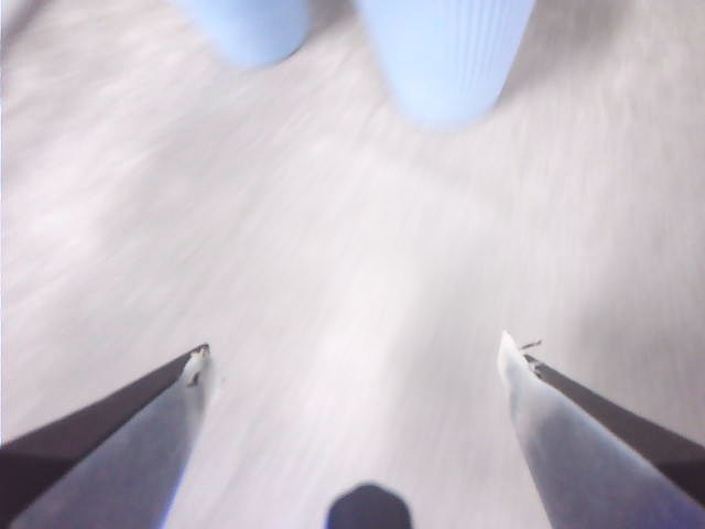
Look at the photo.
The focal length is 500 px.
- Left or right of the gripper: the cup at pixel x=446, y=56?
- right
